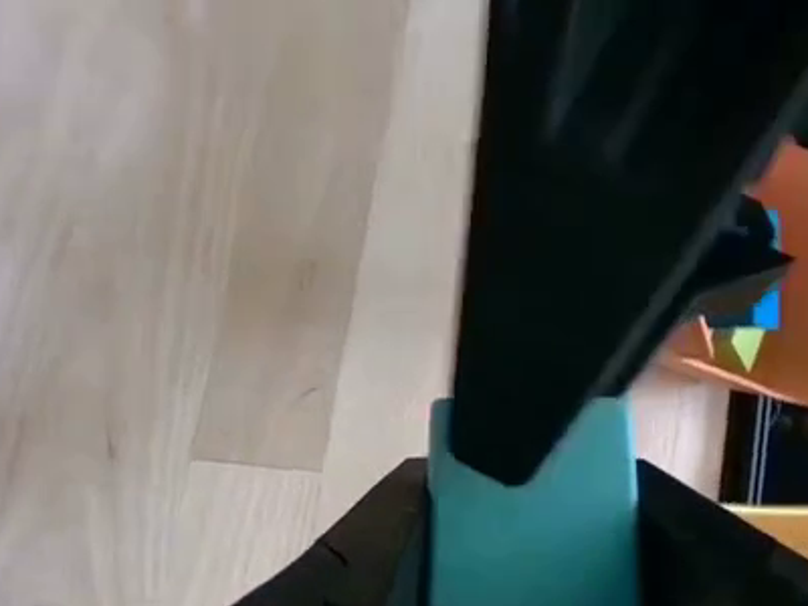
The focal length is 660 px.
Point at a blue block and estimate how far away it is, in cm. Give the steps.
Position in the image: (532, 552)
Endpoints: (433, 508), (635, 508)
Size in the image = 635 - 433 = 202 px
Physical size: about 2.7 cm
Depth = focal length * physical size / size in the image = 660 * 2.7 / 202 = 8.8 cm
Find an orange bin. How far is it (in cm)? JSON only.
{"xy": [806, 372], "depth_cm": 40.1}
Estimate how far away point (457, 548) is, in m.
0.087
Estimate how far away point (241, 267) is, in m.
0.213
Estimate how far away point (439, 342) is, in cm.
26.9
